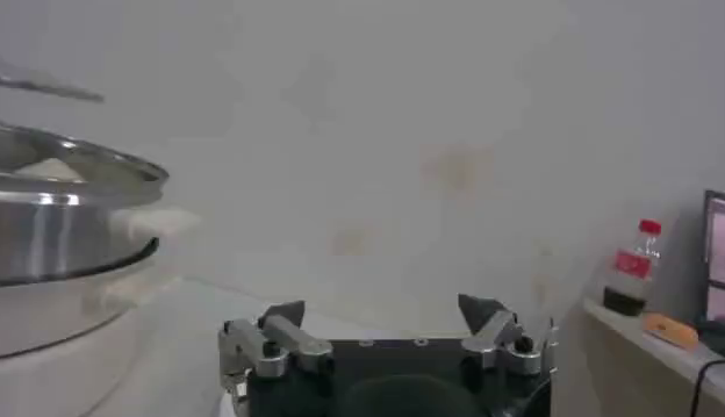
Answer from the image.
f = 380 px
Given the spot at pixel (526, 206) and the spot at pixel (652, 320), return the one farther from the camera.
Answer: The spot at pixel (526, 206).
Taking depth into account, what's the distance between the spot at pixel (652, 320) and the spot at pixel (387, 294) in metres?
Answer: 0.419m.
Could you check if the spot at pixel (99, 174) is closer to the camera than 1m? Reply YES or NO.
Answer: YES.
